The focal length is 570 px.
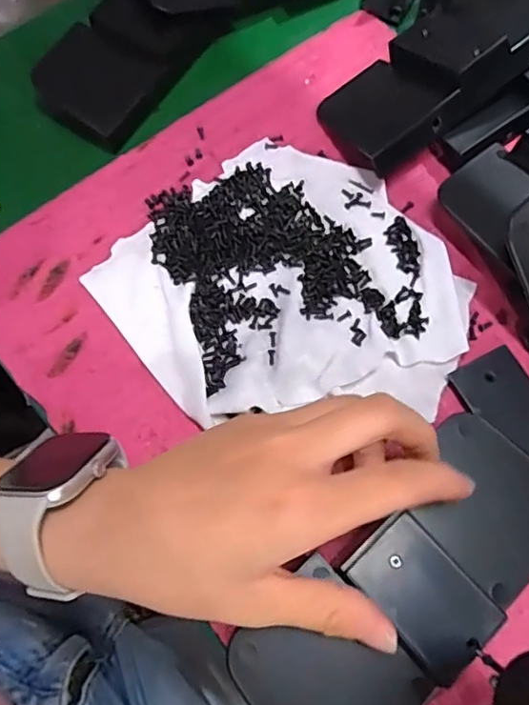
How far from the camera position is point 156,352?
30.4 centimetres

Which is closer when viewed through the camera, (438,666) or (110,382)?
(438,666)

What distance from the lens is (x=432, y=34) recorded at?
1.143 feet

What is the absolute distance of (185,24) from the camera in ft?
1.22

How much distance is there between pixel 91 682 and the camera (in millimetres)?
390

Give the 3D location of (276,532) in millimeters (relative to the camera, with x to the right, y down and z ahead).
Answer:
(4, 63, 204)

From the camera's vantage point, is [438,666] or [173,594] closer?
[173,594]

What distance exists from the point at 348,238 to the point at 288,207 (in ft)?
0.13

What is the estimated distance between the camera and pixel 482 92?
1.107 ft

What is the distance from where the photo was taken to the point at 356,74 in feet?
1.21

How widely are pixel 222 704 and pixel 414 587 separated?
280 millimetres

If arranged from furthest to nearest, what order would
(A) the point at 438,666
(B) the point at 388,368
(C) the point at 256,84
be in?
(C) the point at 256,84, (B) the point at 388,368, (A) the point at 438,666

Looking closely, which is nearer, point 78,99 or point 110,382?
point 110,382

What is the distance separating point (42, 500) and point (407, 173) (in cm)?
26.8

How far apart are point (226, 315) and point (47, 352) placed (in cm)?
10.0

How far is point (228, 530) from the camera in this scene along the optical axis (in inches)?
8.12

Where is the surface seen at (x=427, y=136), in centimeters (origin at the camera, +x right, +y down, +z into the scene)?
(9.4, -12.6, 32.9)

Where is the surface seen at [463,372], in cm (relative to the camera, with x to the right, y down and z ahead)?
(10.2, 1.0, 29.6)

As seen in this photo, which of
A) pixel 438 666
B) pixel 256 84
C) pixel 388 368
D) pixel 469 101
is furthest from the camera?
pixel 256 84

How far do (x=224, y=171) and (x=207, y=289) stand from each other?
0.266ft

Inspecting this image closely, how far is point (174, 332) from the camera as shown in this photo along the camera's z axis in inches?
12.06

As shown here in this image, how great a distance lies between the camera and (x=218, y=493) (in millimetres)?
212

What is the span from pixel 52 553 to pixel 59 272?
0.548 ft
